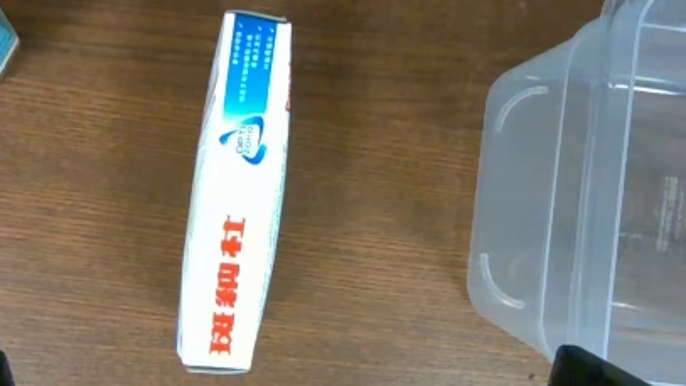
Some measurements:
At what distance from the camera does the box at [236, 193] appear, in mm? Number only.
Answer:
184
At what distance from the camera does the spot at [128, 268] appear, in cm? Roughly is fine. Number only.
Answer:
22
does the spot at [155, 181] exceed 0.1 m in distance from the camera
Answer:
Yes.
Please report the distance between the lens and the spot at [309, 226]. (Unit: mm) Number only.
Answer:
239
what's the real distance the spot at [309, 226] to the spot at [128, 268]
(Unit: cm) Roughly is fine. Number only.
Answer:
8
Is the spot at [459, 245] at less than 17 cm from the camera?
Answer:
No.
